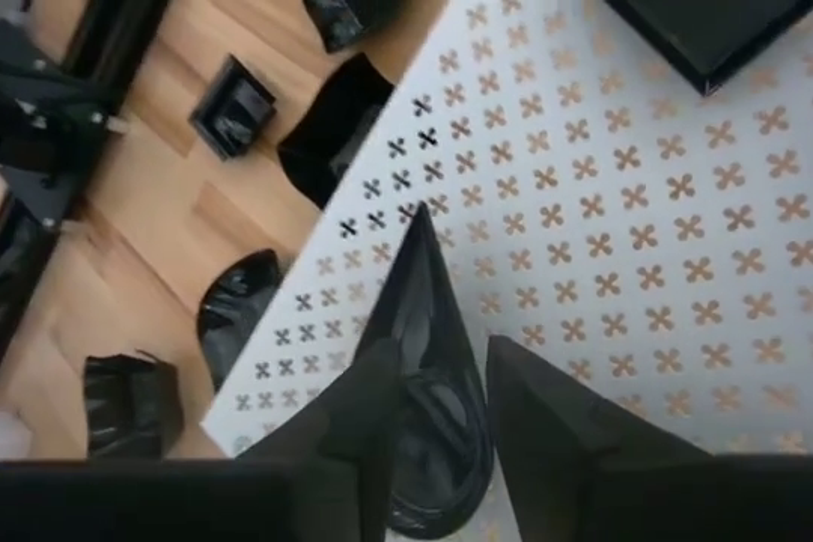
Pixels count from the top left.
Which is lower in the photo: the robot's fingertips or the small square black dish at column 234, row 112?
the robot's fingertips
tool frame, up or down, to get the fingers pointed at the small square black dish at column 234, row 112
up
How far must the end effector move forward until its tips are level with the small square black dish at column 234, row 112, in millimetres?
284 millimetres
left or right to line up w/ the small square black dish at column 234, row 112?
left
